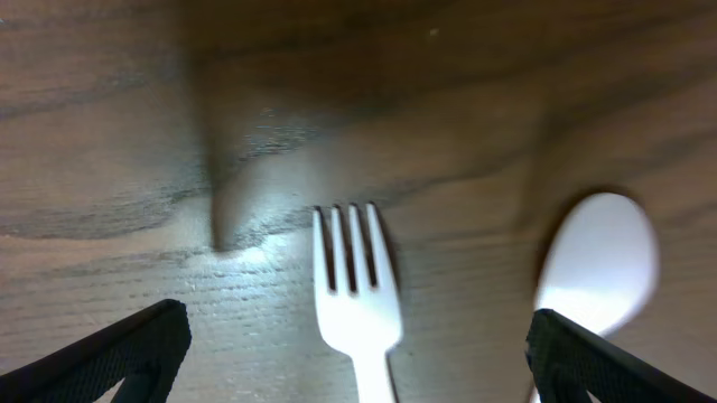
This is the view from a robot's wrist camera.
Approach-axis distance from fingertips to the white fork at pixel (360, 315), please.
1.9 cm.
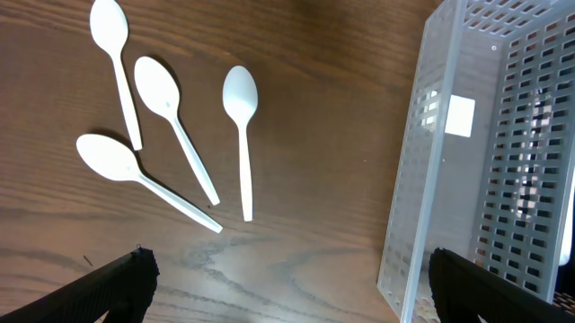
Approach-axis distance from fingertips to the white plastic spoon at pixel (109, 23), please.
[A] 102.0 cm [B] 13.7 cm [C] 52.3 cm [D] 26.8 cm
[D] 26.8 cm
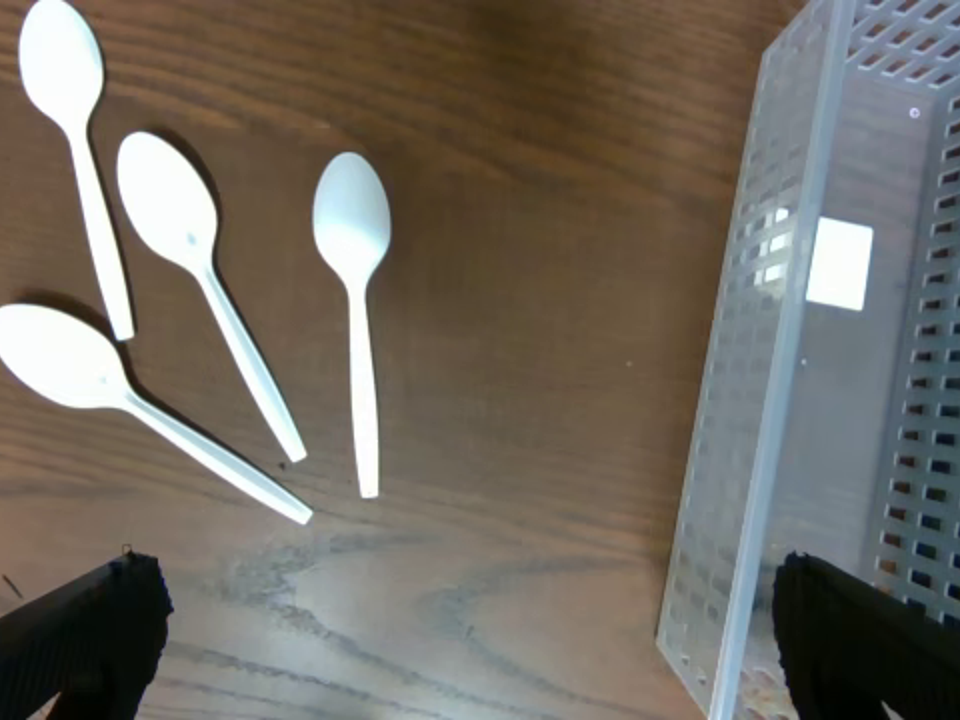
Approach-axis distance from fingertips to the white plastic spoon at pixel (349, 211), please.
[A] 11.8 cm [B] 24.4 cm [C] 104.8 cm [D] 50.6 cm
[B] 24.4 cm
